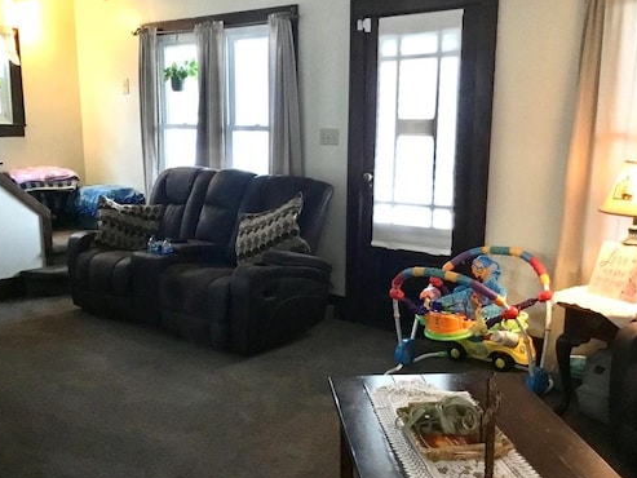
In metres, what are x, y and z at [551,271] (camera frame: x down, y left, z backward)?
(0.18, -1.29, -3.96)

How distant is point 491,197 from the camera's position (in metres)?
4.14

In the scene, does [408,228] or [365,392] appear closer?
[365,392]

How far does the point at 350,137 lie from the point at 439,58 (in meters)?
0.81

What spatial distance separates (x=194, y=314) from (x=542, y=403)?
243 cm

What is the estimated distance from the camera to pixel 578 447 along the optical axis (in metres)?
1.95

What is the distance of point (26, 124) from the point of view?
658cm

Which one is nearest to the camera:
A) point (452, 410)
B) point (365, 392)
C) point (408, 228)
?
point (452, 410)

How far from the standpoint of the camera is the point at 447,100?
13.9 ft

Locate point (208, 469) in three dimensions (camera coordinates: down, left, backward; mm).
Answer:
(926, 440, -2774)

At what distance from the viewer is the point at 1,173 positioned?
17.2ft

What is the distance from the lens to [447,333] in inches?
144

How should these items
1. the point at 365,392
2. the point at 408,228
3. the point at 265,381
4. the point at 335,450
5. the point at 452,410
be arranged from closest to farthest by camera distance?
the point at 452,410
the point at 365,392
the point at 335,450
the point at 265,381
the point at 408,228

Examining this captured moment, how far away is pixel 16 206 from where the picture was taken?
538cm

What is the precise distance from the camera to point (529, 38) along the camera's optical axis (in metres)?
3.90

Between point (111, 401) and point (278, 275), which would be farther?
point (278, 275)

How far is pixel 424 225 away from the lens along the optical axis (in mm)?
4471

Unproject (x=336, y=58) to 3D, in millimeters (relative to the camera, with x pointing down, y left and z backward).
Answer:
(-1221, -121, -4796)

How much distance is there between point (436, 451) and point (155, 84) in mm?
4885

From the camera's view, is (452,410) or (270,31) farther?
(270,31)

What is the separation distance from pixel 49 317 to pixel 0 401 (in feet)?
4.95

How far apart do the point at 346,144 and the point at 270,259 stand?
1061 millimetres

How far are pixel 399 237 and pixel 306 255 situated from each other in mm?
639
